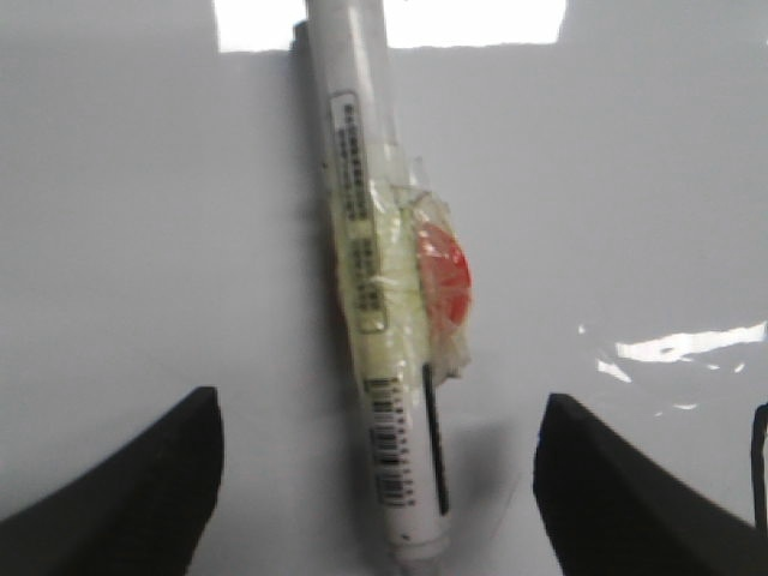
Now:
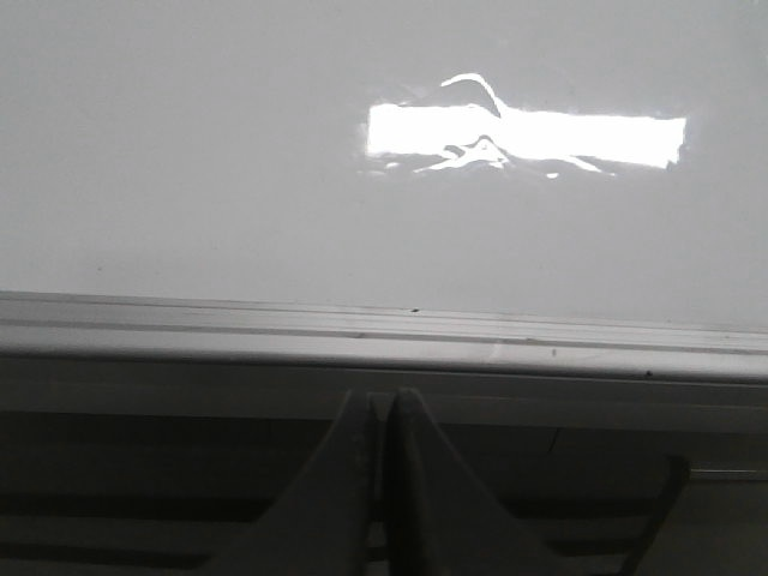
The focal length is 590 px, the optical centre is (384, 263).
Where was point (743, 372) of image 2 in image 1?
out of view
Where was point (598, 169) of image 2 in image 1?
out of view
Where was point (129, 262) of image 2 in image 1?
out of view
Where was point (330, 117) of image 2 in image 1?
out of view
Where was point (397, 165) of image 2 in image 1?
out of view
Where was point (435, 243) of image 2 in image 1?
out of view
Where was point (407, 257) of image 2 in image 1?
out of view
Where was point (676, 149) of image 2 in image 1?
out of view
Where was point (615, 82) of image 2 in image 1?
out of view
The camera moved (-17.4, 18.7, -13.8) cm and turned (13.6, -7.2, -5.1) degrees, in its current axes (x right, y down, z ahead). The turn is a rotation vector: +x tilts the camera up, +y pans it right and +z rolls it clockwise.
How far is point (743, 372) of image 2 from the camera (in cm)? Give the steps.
Match in image 1: out of view, so can't triangulate
Estimated depth ≈ 21.6 cm
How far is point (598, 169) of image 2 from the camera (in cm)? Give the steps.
Match in image 1: out of view, so can't triangulate
Estimated depth ≈ 23.2 cm
